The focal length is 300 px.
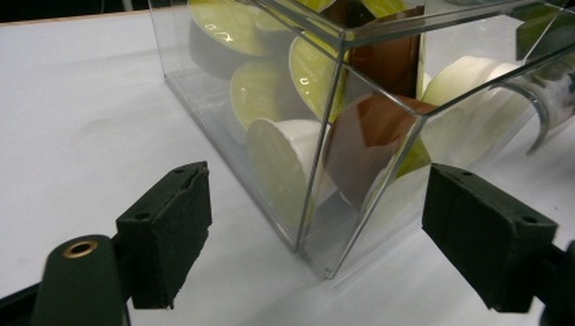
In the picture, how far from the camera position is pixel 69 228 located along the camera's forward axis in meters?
0.171

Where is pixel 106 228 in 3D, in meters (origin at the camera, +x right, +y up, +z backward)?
(-0.110, -0.040, -0.177)

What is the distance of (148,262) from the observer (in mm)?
72

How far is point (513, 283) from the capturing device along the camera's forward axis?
0.215ft

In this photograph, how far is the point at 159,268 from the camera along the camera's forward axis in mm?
73

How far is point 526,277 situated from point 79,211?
0.216 metres

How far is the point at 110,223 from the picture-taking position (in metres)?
0.180

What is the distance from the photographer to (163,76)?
307 millimetres

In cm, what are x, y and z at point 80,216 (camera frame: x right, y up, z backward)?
(-12.6, -3.3, -17.8)

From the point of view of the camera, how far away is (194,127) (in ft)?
0.863

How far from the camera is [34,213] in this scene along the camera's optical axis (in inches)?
6.83

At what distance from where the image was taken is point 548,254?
6.3 centimetres

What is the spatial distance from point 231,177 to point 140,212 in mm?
157

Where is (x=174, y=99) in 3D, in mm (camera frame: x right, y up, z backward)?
(-109, 61, -282)
